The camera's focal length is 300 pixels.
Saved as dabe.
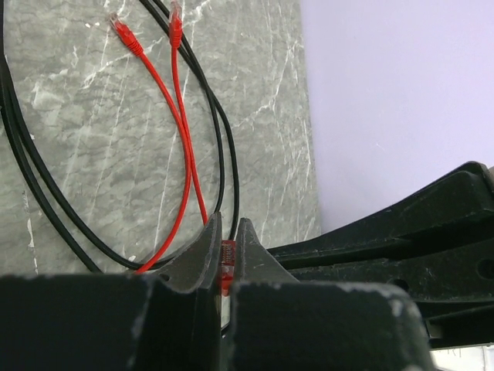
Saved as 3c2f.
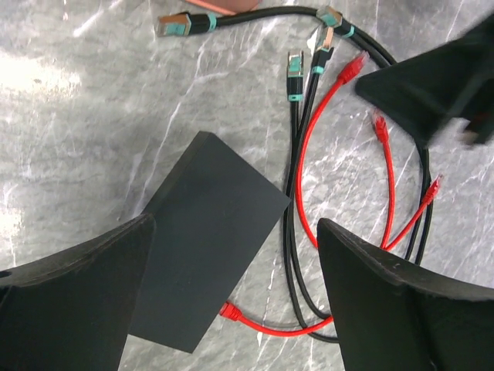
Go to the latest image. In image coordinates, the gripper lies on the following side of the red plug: left.
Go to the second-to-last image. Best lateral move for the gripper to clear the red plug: right.
